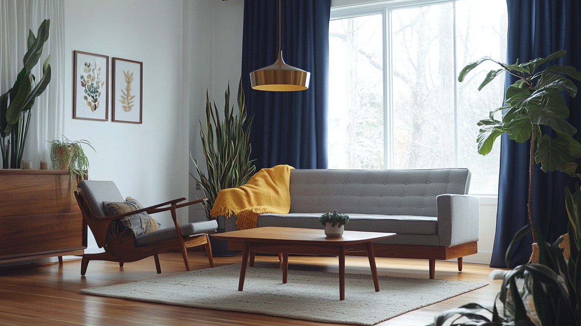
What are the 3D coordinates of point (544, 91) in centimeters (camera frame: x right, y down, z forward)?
(187, -53, 417)

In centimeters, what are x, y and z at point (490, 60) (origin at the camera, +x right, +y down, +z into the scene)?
(171, -87, 482)

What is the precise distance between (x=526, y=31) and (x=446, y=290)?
262 centimetres

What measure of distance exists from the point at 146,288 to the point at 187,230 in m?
0.67

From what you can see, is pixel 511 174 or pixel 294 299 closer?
pixel 294 299

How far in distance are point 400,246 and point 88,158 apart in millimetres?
3092

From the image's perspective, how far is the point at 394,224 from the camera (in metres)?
4.23

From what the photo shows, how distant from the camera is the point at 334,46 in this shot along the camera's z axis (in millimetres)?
6144

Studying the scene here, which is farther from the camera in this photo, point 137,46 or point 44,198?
point 137,46

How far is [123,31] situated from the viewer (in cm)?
578

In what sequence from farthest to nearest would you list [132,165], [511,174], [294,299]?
[132,165], [511,174], [294,299]

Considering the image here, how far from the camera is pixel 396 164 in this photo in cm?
581

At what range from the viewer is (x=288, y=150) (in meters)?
6.12

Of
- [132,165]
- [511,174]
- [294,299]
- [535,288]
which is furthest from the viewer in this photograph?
[132,165]

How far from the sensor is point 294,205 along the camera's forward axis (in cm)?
534

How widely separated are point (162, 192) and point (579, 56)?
4.29m

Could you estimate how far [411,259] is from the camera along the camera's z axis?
5.26m

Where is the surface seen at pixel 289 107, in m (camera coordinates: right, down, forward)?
(-0.01, -0.61, 6.12)

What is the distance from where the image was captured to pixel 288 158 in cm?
612

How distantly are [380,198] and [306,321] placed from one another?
7.70 feet

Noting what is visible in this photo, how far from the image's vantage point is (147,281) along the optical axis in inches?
155

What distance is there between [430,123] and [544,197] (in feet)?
4.28
